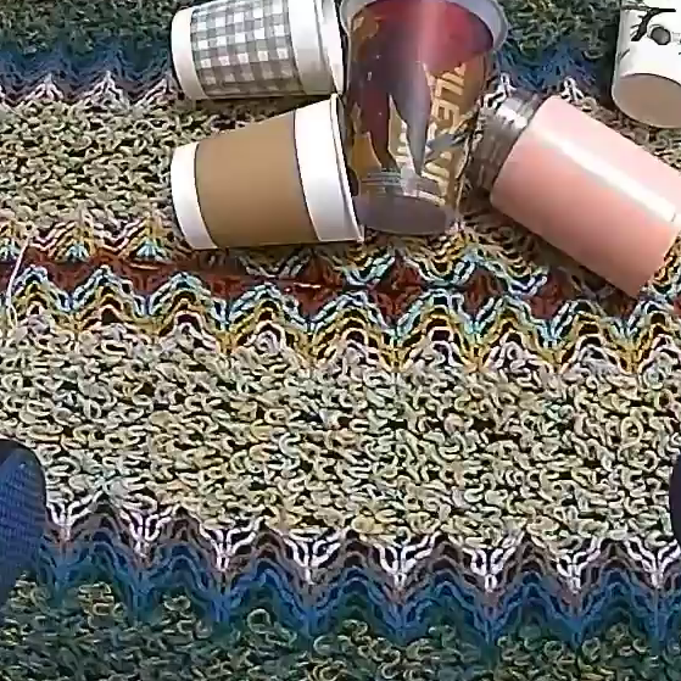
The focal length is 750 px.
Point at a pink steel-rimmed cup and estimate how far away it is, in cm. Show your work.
Position in the image: (585, 190)
Edge pixels: (478, 121), (672, 245)
Apparent span = sqrt((672 - 478)^2 + (245 - 121)^2) = 230 px
Actual span: about 10.8 cm
Distance = focal length * actual span / apparent span = 750 * 10.8 / 230 = 35.2 cm
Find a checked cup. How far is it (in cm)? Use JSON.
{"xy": [251, 39], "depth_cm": 37.7}
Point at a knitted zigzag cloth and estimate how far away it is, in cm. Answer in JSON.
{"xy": [420, 428], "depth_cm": 34.0}
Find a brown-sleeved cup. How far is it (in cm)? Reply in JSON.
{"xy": [261, 177], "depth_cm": 33.6}
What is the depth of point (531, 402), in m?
0.343
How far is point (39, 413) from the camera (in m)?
0.346
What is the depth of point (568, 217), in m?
0.337
